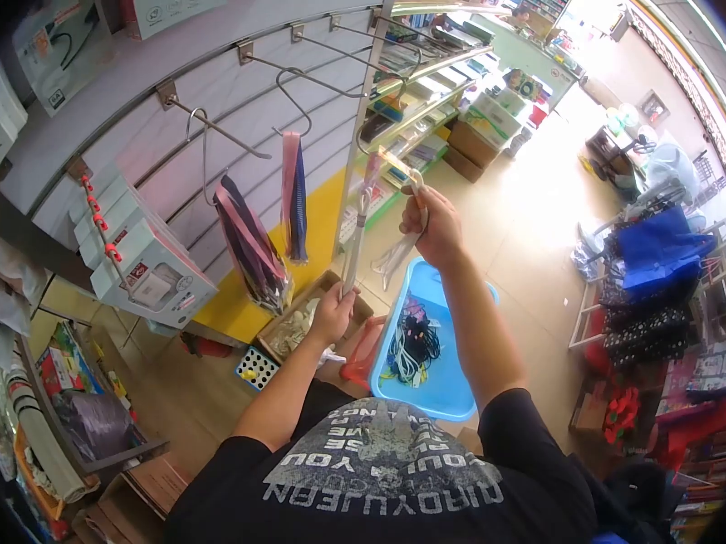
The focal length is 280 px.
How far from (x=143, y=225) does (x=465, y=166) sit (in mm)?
2131

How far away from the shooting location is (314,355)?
1.504ft

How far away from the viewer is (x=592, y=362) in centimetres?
148.0

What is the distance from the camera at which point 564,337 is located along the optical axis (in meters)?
1.778

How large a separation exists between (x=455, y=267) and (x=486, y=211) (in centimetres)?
172.7

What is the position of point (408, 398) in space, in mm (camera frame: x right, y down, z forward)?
(165, 459, 930)

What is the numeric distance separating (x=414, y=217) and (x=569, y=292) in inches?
90.79

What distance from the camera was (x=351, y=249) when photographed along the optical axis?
158.1cm

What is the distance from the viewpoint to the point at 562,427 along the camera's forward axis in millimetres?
1490

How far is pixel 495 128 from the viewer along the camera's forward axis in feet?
5.027

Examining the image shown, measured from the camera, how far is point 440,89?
3.669 feet

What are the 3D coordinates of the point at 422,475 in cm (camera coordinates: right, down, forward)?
(6.1, 20.9, 22.4)

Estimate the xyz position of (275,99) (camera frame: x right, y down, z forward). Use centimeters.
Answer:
(-14.2, -28.0, 37.1)

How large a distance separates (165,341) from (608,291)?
2.951m

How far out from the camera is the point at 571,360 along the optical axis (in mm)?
1705

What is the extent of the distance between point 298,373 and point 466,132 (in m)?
1.872

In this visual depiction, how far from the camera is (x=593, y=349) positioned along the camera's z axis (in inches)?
57.79

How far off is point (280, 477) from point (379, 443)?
0.146 meters
